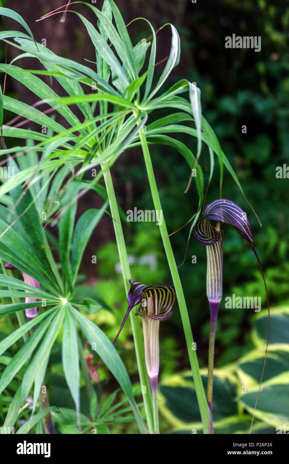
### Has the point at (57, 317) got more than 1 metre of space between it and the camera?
no

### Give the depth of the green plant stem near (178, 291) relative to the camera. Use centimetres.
about 51.3 centimetres

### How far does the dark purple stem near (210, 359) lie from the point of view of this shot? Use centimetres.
about 52.6 centimetres

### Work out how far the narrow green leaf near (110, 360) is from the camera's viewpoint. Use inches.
about 18.0 inches

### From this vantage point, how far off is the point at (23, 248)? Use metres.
about 0.525 metres

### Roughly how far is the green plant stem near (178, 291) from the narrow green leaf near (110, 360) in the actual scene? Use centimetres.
about 10.4 centimetres

